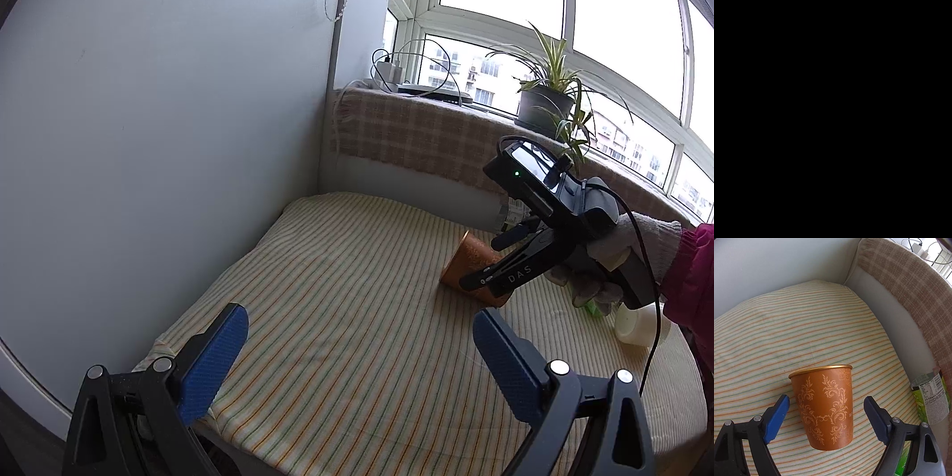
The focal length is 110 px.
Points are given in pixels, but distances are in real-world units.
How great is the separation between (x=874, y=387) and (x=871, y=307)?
23.5 cm

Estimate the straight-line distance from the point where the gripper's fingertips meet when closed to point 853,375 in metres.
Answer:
0.067

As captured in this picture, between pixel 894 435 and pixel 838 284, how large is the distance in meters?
0.355

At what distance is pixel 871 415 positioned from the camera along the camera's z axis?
8.6 cm

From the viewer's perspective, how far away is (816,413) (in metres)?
0.092

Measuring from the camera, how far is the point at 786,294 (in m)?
0.219

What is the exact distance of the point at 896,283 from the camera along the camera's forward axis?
0.192 metres

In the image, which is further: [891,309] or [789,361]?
[891,309]

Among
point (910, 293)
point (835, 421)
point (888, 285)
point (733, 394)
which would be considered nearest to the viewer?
point (835, 421)

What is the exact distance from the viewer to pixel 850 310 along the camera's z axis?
23.7 centimetres

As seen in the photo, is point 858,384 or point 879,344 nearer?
point 858,384

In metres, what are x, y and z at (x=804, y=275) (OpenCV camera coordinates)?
(-0.082, -0.251, 0.270)

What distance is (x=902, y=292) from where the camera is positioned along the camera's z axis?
19.1 cm

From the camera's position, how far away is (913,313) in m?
0.190

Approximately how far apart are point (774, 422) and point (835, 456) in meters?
0.125

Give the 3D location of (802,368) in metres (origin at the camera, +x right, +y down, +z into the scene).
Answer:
(-0.045, 0.018, 0.162)

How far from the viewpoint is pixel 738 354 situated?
14.3 cm

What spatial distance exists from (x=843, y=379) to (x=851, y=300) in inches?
8.77

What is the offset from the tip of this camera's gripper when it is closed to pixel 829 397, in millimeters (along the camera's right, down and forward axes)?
(4, -10, -32)

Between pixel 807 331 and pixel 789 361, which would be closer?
pixel 789 361

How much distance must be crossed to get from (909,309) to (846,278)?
25.7 cm

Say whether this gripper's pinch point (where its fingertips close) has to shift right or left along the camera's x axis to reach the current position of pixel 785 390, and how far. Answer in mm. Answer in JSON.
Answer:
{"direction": "left", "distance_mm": 60}

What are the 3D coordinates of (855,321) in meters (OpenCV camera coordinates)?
(0.048, -0.076, 0.226)

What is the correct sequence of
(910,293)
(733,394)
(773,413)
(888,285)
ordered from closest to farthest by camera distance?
(773,413), (733,394), (910,293), (888,285)

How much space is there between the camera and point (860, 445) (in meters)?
0.134

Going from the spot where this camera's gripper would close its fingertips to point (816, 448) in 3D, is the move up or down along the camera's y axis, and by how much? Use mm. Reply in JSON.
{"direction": "down", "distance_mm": 49}

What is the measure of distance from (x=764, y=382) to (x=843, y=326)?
169 mm
